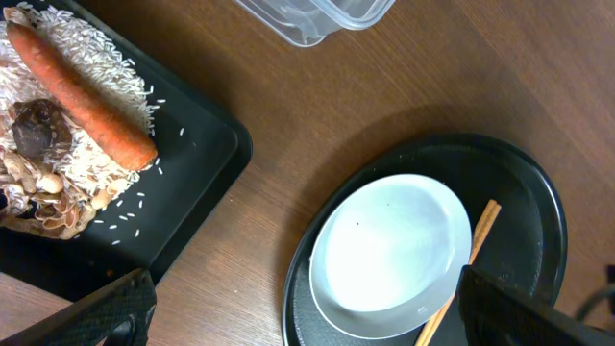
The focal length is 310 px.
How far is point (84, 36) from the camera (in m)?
0.230
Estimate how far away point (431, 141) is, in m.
0.320
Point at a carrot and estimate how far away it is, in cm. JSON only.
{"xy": [127, 144], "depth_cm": 22.7}
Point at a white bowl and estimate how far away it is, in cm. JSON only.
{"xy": [389, 259], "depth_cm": 34.6}
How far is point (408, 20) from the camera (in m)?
0.298
